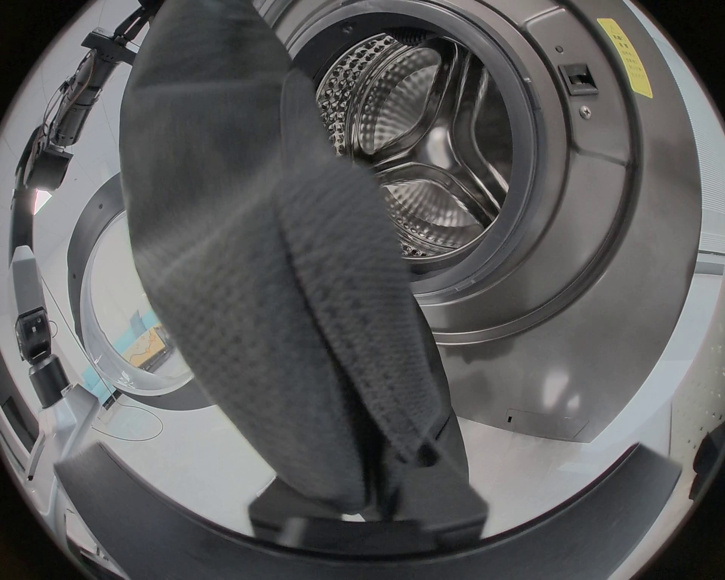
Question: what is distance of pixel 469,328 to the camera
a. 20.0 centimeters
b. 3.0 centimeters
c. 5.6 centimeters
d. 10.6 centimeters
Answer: a. 20.0 centimeters

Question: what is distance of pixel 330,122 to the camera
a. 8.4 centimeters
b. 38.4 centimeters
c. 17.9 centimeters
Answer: b. 38.4 centimeters

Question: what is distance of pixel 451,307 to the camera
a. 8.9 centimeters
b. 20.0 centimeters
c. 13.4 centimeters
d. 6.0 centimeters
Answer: b. 20.0 centimeters

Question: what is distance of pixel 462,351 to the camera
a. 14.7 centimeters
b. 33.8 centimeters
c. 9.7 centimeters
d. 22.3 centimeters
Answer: d. 22.3 centimeters

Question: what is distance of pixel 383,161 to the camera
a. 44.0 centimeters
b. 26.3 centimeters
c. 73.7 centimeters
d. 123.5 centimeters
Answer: a. 44.0 centimeters

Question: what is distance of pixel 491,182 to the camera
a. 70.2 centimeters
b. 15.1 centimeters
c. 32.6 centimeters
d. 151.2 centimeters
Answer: c. 32.6 centimeters

